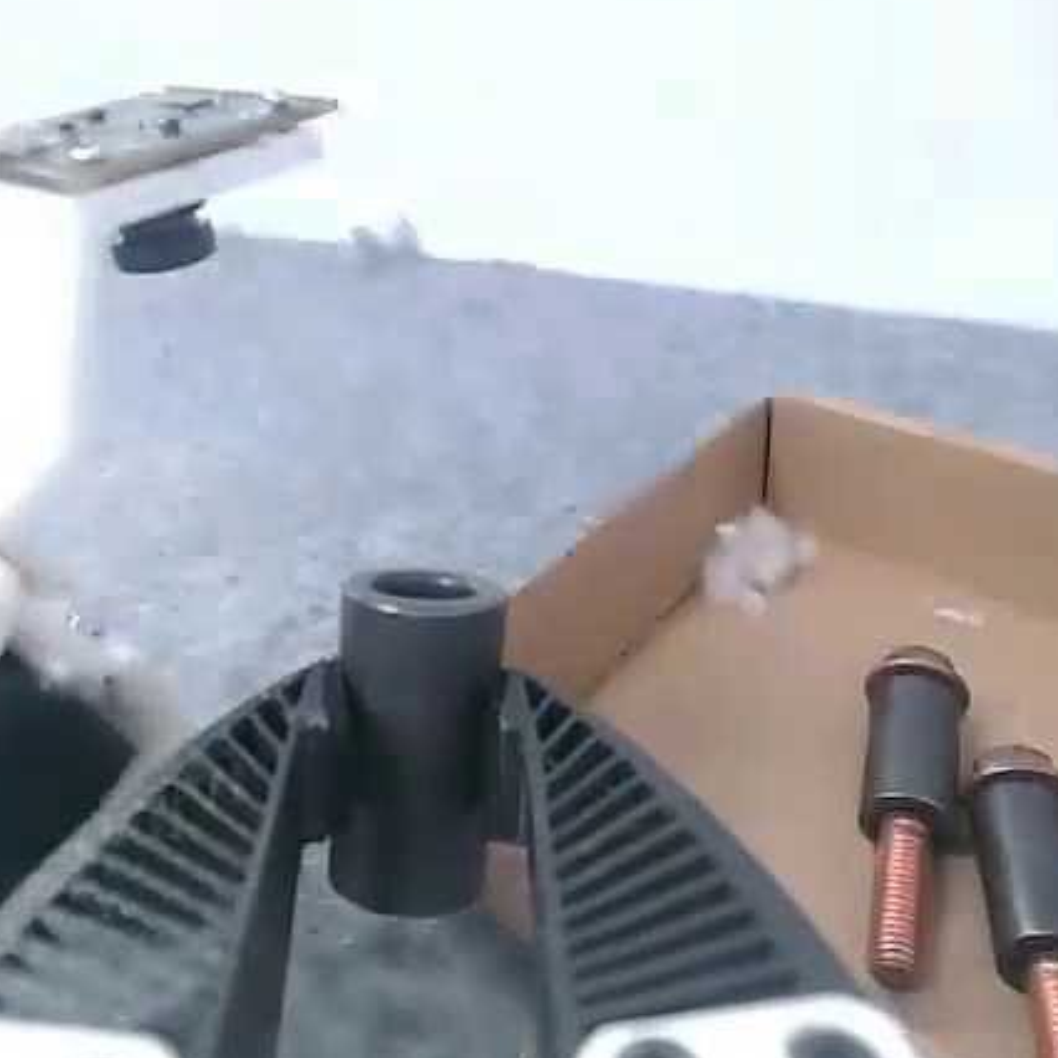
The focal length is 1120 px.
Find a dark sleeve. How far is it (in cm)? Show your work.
Pixel: (420, 629)
Edge pixels: (419, 569), (419, 915)
Size in the image = 915 - 569 = 346 px
Actual size ≈ 3.8 cm
Distance from the camera = focal length · actual size / size in the image = 1120 · 3.8 / 346 = 12.3 cm
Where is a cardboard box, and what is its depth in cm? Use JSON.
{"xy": [1054, 515], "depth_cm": 26.2}
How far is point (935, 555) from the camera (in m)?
0.285
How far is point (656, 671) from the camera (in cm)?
27.0
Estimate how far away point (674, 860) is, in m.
0.092
